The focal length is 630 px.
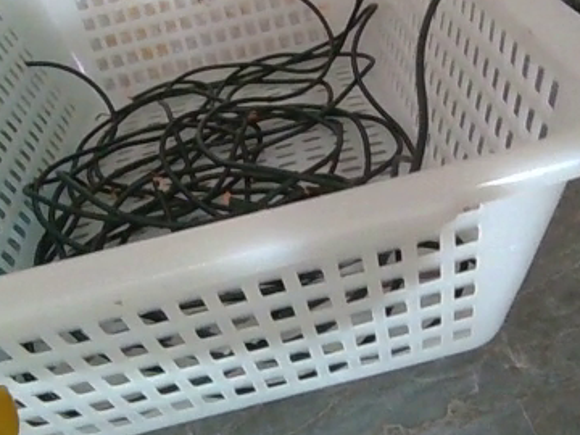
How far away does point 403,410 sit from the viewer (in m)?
0.214

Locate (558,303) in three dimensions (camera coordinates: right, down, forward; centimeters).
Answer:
(10.1, 3.2, 23.2)

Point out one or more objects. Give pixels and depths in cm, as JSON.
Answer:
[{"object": "white basket", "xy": [295, 318], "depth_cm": 17.4}]

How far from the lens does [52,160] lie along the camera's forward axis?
368mm

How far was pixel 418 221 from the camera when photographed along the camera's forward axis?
131mm

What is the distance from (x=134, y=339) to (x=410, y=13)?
226mm

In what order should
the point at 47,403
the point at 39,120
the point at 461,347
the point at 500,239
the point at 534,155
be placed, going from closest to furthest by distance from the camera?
the point at 534,155, the point at 500,239, the point at 47,403, the point at 461,347, the point at 39,120

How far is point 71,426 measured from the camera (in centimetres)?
20.8

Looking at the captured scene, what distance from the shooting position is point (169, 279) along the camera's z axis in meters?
0.134

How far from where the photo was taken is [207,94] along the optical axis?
400mm

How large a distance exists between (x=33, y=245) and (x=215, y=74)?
179 millimetres

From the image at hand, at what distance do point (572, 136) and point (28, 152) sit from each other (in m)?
0.295

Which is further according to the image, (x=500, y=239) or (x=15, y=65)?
(x=15, y=65)

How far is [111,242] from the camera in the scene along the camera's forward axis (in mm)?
303

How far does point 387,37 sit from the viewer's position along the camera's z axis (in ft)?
1.183

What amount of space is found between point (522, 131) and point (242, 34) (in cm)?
27.2

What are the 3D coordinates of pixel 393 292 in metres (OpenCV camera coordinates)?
(0.028, 0.020, 0.171)

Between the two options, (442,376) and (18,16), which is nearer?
(442,376)
